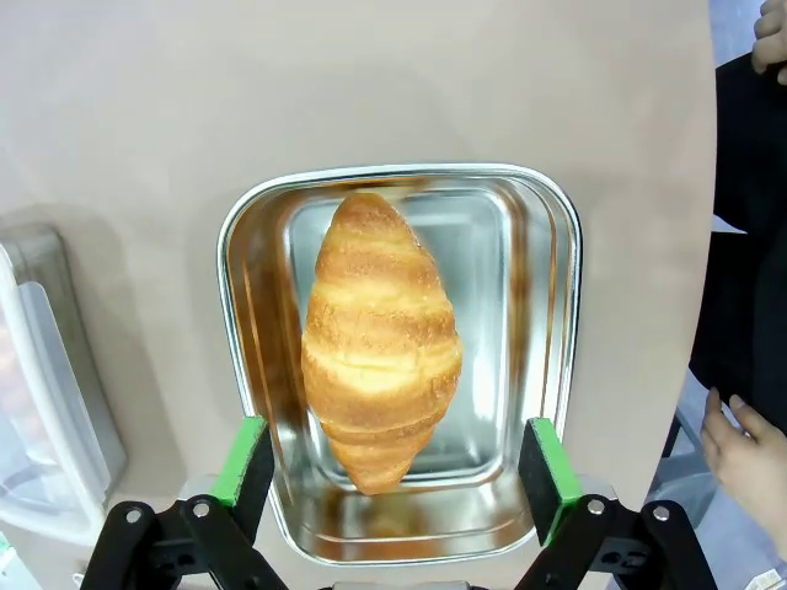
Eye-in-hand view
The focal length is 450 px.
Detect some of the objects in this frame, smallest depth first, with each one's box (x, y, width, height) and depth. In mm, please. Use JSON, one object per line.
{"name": "croissant", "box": [301, 193, 161, 302], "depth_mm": 164}
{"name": "clear plastic container", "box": [0, 226, 125, 319], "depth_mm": 167}
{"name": "silver metal tray", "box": [218, 163, 362, 402], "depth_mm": 197}

